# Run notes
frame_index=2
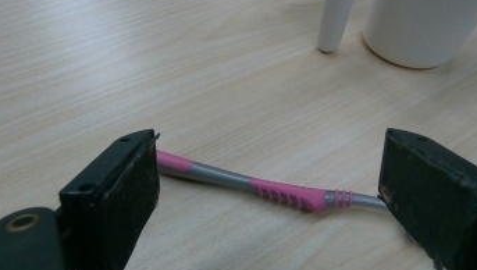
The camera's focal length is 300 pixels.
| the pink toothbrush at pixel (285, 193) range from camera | 15.0 cm |
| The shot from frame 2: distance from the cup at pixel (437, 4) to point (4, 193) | 26.5 cm |
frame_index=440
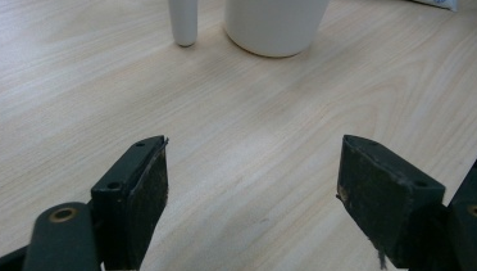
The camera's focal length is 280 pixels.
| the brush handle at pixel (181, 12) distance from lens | 17.3 cm |
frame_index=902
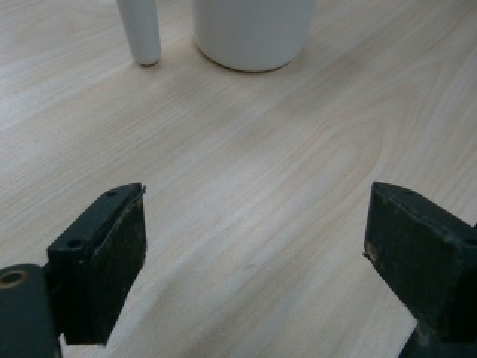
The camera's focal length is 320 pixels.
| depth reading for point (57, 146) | 15.2 cm |
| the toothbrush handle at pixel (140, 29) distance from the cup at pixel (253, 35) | 6.0 cm |
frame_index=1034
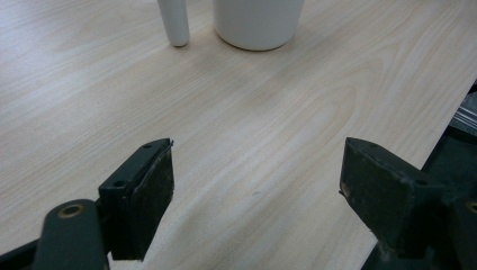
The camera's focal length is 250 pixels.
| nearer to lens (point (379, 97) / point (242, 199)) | point (242, 199) |
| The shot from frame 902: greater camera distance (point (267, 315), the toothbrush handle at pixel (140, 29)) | the toothbrush handle at pixel (140, 29) |
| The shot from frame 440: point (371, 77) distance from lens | 20.1 cm |
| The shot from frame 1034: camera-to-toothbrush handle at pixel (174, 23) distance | 17.5 cm |
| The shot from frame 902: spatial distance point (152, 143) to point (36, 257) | 6.9 cm |
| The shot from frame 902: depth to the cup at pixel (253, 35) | 17.2 cm |
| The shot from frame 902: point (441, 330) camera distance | 6.7 cm |
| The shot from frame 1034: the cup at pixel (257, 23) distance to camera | 17.4 cm |
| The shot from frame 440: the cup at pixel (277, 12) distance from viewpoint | 17.1 cm |
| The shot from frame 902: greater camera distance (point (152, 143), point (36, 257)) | point (152, 143) |
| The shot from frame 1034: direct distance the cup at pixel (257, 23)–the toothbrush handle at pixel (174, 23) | 5.9 cm |
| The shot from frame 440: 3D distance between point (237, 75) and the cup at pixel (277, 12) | 4.6 cm |
